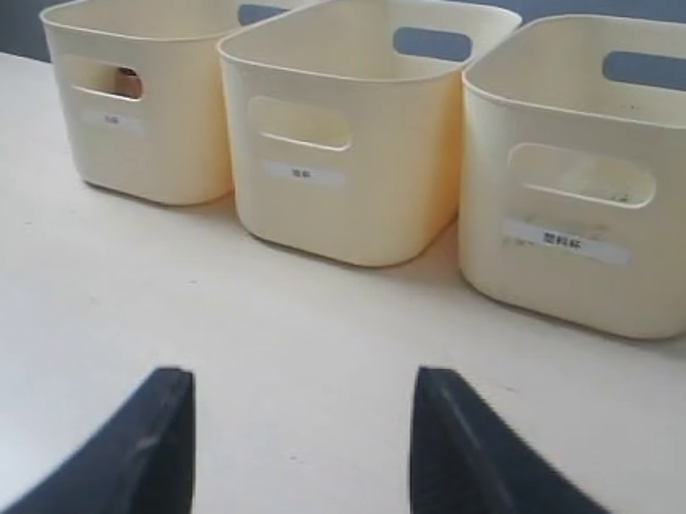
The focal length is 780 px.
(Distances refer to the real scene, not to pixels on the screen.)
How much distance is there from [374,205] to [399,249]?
1.71 inches

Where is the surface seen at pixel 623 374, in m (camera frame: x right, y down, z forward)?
(0.160, 0.067, 0.459)

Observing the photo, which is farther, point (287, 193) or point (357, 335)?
point (287, 193)

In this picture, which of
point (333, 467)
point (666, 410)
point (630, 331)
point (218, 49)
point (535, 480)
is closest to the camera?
point (535, 480)

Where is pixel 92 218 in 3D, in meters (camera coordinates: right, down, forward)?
(-0.202, -0.031, 0.617)

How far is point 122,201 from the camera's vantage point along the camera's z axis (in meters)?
0.646

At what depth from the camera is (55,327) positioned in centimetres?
48.9

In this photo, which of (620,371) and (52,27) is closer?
(620,371)

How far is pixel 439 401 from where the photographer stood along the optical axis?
105 millimetres

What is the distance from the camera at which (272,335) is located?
48.6 centimetres

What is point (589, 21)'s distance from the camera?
628 mm

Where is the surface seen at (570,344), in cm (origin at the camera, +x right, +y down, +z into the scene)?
(13.7, 5.3, 48.4)

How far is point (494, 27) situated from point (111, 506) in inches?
24.85

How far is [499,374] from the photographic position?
17.99 inches

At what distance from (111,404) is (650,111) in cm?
47.1

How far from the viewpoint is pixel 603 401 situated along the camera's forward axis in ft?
1.442

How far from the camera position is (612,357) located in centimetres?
47.3

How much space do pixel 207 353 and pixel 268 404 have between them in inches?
2.35

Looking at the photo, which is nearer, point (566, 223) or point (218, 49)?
point (566, 223)

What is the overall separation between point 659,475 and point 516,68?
31.1 centimetres

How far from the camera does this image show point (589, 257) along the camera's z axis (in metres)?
0.468

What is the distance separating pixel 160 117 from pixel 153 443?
0.522m

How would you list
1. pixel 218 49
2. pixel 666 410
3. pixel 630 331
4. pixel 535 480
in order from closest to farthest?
pixel 535 480
pixel 666 410
pixel 630 331
pixel 218 49
